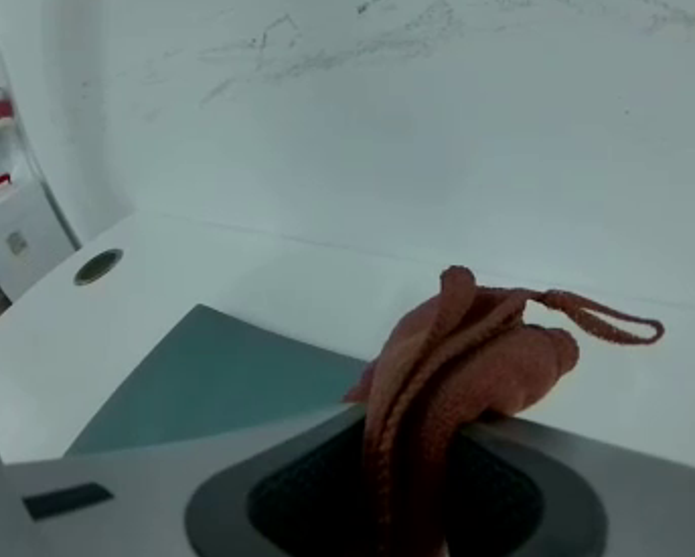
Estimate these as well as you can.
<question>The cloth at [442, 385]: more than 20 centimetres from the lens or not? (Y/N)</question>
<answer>N</answer>
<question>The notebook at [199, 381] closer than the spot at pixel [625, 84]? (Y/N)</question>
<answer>N</answer>
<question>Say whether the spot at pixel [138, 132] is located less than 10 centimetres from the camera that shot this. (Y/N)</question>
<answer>N</answer>
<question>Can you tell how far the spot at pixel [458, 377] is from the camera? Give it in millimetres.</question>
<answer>Approximately 86 millimetres</answer>
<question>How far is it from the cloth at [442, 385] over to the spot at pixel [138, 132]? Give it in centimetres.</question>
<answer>Approximately 41.4 centimetres</answer>
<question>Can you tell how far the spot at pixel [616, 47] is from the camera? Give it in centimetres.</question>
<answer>Approximately 8.2 centimetres</answer>
